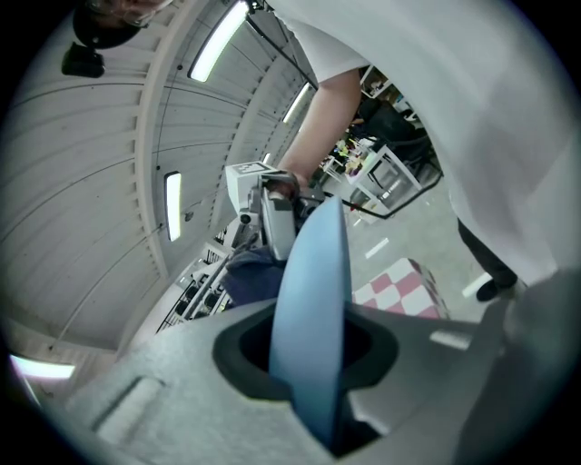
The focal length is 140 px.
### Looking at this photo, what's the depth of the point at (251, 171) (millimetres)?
Approximately 193 millimetres.

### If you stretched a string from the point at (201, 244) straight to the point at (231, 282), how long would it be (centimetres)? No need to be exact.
Somewhere around 400 centimetres.

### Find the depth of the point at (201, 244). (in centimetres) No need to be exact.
I'd say 320 centimetres.

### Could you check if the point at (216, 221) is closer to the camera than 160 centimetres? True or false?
false

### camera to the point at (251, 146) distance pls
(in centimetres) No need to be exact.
Estimated at 328 centimetres.

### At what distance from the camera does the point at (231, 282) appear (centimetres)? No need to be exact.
The point at (231, 282) sits about 11 centimetres away.

